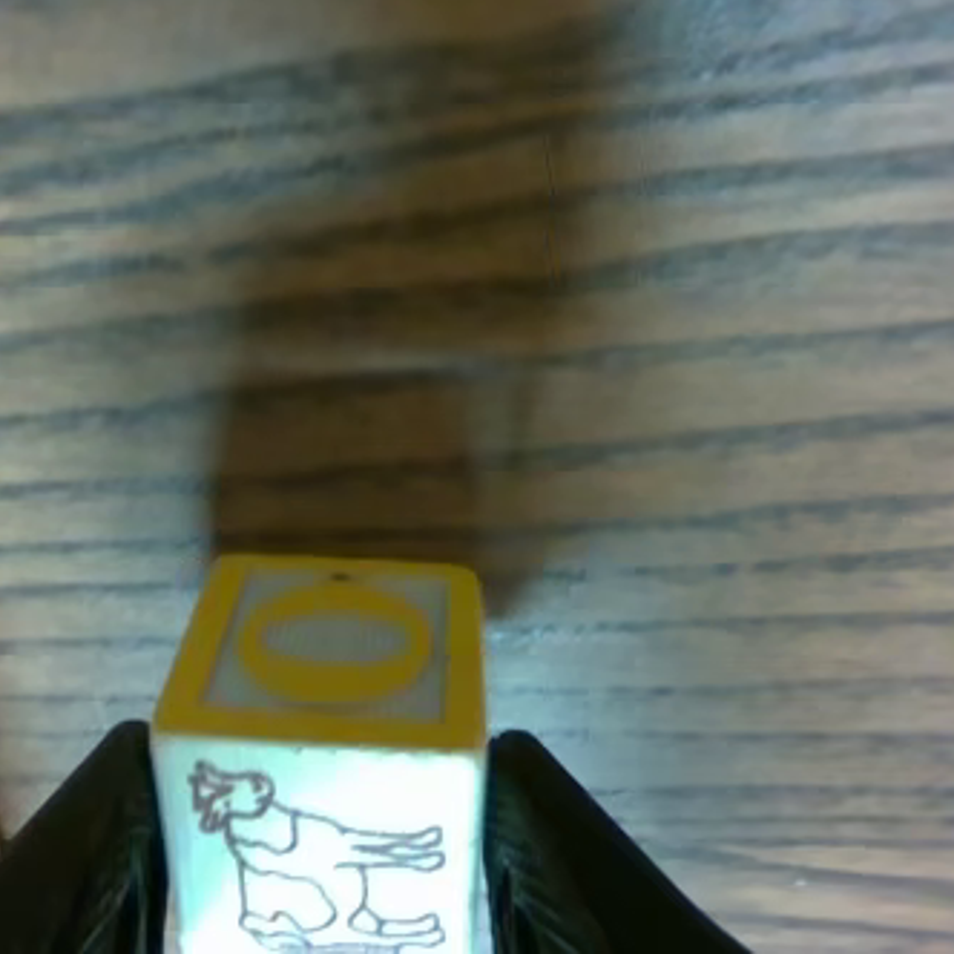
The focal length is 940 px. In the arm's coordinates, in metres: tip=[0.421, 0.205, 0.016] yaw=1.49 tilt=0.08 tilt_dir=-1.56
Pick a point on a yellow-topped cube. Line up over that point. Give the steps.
Yellow-topped cube: pixel (314, 673)
Spot straight below the gripper: (349, 774)
Gap right in the image ≈ -0.003 m
Gap up in the image ≈ 0.014 m
Image right, in the arm's axes = (cos(yaw), sin(yaw)) = (cos(1.49), sin(1.49)) = (0.081, 0.997)
Image up, in the arm's axes = (-sin(yaw), cos(yaw)) = (-0.997, 0.081)
Move = gap right × image right + gap up × image up = -0.003 × (0.081, 0.997) + 0.014 × (-0.997, 0.081) = (-0.014, -0.002) m
New position = tip + move = (0.421, 0.205) + (-0.014, -0.002) = (0.407, 0.203) m
Distance to move = √((-0.014)² + (-0.002)²) = 0.014 m
Lined up before moving (within 0.02 m)? 0.014 < 0.02, so yes
